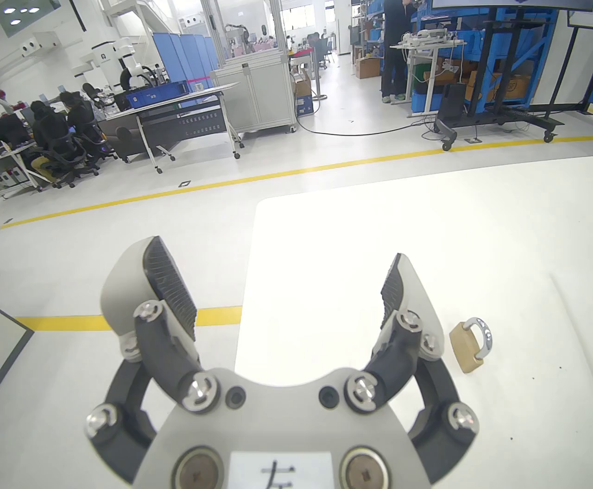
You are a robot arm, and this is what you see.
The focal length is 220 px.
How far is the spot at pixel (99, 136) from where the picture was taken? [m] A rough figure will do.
3.7 m.
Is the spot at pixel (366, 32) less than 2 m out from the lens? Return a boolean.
False
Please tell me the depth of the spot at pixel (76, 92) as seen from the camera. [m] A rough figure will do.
3.2 m.
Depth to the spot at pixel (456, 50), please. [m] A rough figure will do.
2.1 m.
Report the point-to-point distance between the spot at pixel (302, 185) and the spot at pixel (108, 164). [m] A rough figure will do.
3.6 m.
